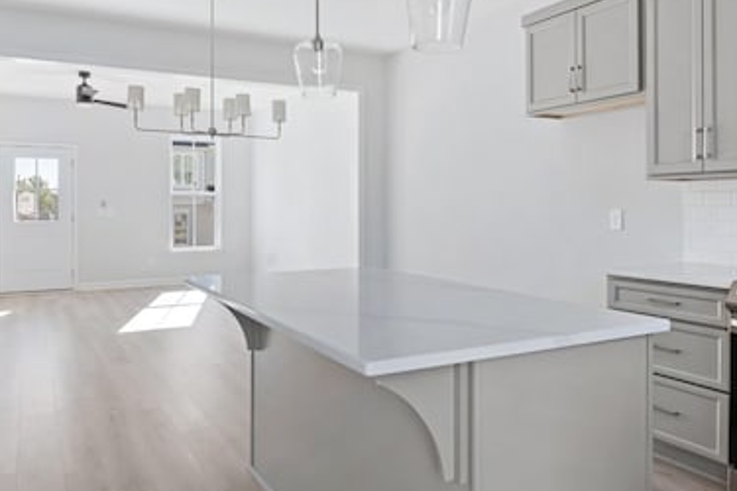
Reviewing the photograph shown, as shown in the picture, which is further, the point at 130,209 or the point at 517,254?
the point at 130,209

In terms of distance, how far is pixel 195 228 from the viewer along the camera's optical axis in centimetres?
1007

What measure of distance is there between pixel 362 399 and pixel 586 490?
671 millimetres

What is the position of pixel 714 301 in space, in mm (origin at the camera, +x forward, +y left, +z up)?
(2745, -1439, -230)

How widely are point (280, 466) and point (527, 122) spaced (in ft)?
9.59

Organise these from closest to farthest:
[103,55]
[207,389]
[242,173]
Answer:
[207,389]
[103,55]
[242,173]

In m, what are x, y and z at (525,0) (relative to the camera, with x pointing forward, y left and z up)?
(4.50, -1.09, 1.70)

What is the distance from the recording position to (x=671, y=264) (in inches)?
135

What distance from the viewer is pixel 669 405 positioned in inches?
117

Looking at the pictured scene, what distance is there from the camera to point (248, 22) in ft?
17.0

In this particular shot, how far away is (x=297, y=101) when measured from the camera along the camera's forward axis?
8.48 meters

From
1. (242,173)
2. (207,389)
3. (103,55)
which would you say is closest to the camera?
(207,389)

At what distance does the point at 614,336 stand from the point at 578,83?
7.80 feet

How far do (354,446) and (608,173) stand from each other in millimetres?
2614

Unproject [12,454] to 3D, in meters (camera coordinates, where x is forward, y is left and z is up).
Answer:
(3.26, 1.71, -1.00)

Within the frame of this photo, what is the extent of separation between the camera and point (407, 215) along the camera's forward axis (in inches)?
238

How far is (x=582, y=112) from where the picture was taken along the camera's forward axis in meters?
3.99

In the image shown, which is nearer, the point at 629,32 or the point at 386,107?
the point at 629,32

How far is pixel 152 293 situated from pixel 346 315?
763cm

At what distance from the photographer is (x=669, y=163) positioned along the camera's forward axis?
3.20 meters

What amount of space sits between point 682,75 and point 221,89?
620 cm

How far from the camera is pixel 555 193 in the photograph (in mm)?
4355

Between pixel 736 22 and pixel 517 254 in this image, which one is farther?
pixel 517 254
